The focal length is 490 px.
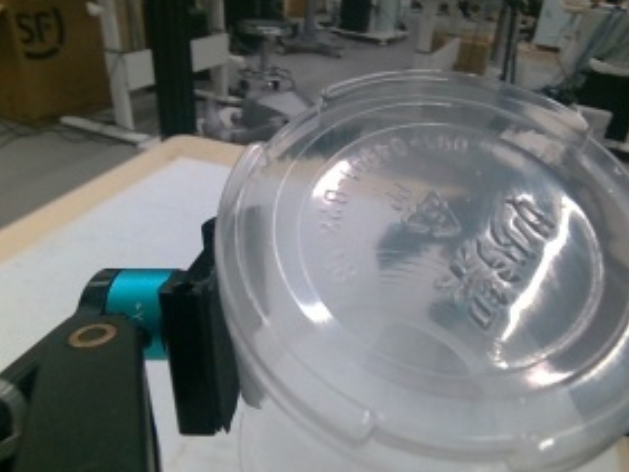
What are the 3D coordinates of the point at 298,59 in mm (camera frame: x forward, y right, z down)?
(3768, -114, -1362)

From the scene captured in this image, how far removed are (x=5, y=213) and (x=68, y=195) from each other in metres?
1.371

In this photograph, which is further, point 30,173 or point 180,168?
point 30,173

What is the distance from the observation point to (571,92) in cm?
281.4

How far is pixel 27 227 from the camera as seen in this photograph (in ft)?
1.739

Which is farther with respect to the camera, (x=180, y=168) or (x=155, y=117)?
(x=155, y=117)

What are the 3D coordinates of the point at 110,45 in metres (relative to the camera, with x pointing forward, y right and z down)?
(2.086, -0.844, -0.793)

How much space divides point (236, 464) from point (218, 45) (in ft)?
8.683

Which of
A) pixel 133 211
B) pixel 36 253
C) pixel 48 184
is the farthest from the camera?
pixel 48 184

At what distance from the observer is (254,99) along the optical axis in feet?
6.997

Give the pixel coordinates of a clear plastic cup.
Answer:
[457, 274]

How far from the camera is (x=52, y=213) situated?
0.555 m

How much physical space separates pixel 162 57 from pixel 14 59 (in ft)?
4.232

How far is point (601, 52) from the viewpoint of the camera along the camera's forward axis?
8.955ft

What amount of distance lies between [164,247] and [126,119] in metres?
1.995

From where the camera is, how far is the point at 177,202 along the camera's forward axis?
55.1 cm

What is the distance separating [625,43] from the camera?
2.698m

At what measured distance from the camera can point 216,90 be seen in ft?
9.287
